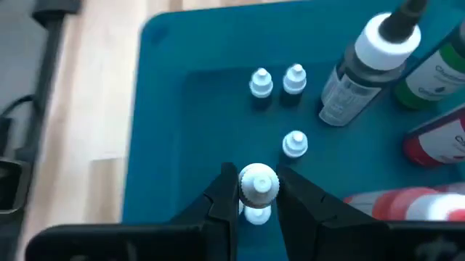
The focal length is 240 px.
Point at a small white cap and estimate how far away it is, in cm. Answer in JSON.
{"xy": [294, 141], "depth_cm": 16.1}
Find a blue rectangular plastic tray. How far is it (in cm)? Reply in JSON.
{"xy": [199, 129], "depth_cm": 21.6}
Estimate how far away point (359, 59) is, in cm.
13.3
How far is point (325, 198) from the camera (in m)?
0.07
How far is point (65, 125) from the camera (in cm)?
23.2
